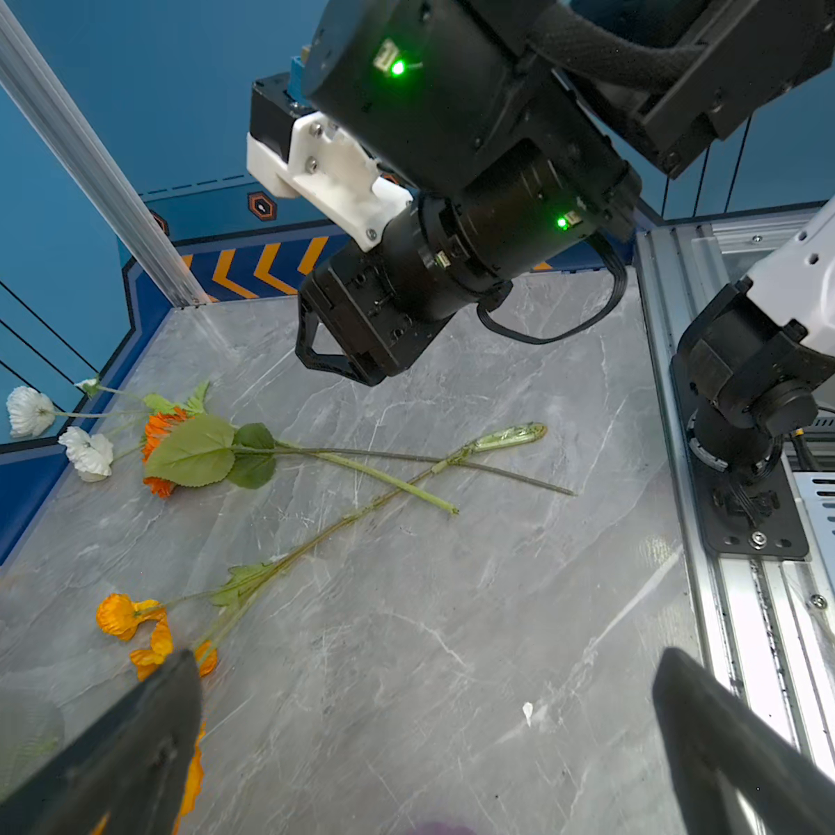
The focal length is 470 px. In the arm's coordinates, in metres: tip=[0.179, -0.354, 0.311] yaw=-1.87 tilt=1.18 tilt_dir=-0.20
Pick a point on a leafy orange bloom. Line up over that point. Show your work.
Leafy orange bloom: pixel (122, 613)
Going straight down, the gripper lands at: (526, 789)
Gap right in the image ≈ -0.340 m
Gap up in the image ≈ 0.122 m
Image right, in the arm's axes = (cos(yaw), sin(yaw)) = (cos(-1.87), sin(-1.87)) = (-0.295, -0.956)
Image up, in the arm's axes = (-sin(yaw), cos(yaw)) = (0.956, -0.295)
Move = gap right * image right + gap up * image up = -0.340 * (-0.295, -0.956) + 0.122 * (0.956, -0.295) = (0.217, 0.289) m
New position = tip + move = (0.179, -0.354) + (0.217, 0.289) = (0.396, -0.065) m
Distance to move = sqrt(0.217^2 + 0.289^2) = 0.361 m
Lined up to begin with (within 0.02 m)? 0.361 >= 0.02, so no
